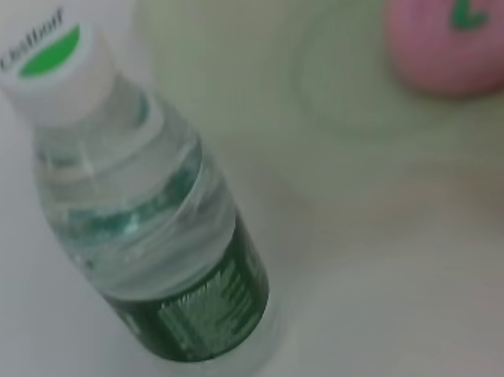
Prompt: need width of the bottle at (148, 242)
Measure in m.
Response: 0.056 metres

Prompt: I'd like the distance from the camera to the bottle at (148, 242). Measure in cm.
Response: 29.3 centimetres

